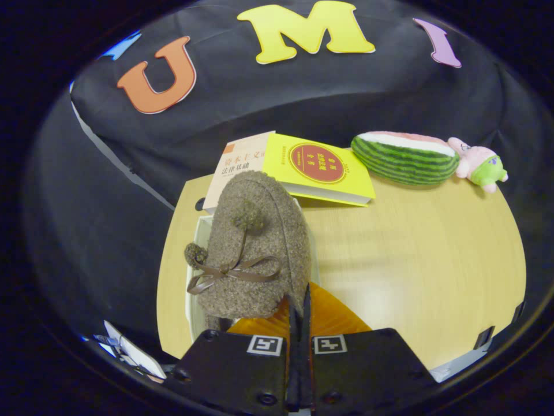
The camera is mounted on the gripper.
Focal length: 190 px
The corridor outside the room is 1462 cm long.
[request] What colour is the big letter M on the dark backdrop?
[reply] The letter M is yellow.
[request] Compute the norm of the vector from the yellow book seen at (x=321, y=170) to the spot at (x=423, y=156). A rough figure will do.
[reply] around 25 centimeters
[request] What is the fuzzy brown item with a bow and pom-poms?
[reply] A slipper-like shoe
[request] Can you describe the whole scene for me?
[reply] A gripper holds a fuzzy brown shoe above a light wooden table, with a pale container beneath it. Two books, a watermelon-like plush and a small pink and green toy sit towards the back of the table. Behind them is a dark cloth backdrop with large colourful letters on it.
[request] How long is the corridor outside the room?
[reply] 1462 cm
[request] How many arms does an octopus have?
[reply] Eight arms
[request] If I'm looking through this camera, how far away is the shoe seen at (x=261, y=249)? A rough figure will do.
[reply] around 11 centimeters
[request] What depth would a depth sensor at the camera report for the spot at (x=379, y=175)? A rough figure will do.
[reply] around 43 centimeters
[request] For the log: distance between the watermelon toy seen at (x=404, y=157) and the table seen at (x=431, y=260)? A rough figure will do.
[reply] around 27 centimeters
